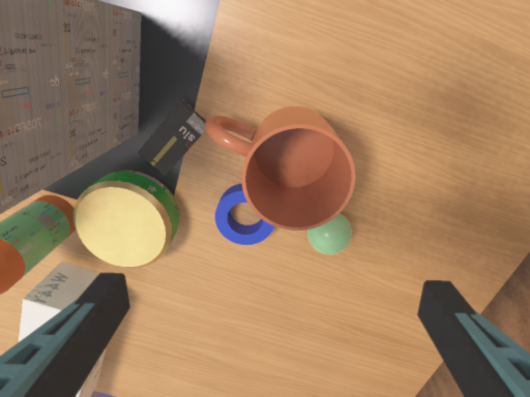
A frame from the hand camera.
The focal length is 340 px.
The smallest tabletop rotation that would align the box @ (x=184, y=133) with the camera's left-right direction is 46°.
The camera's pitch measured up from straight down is 24°.
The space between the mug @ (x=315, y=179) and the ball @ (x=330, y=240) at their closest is 0.023 metres.
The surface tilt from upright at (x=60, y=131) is 0°.
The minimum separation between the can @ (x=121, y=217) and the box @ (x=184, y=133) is 0.010 metres.
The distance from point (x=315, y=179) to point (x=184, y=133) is 0.117 metres.
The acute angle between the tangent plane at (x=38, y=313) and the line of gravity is 90°.
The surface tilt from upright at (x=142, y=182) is 1°.
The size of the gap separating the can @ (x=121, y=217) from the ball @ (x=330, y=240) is 0.118 metres.
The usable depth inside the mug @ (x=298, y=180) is 0.072 metres.
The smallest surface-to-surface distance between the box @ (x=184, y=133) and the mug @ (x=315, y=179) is 0.019 metres.
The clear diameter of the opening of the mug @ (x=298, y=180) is 0.068 metres.
